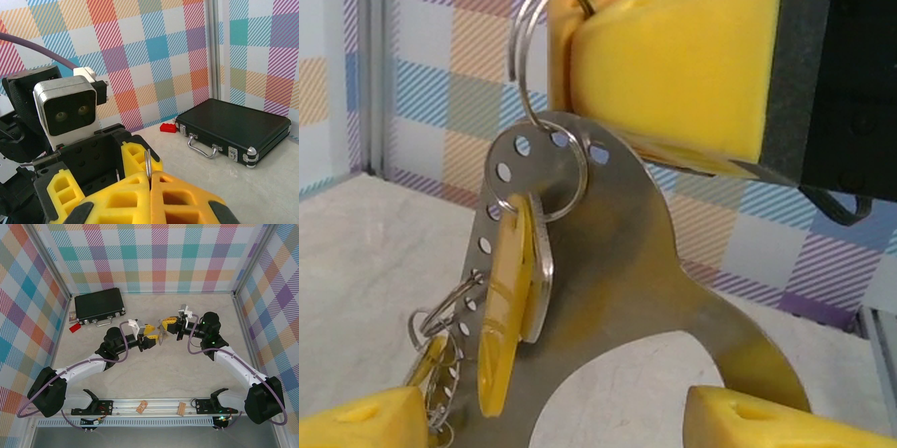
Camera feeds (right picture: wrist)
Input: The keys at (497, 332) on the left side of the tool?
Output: Yep
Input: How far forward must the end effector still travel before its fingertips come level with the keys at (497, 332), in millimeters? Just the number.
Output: 10
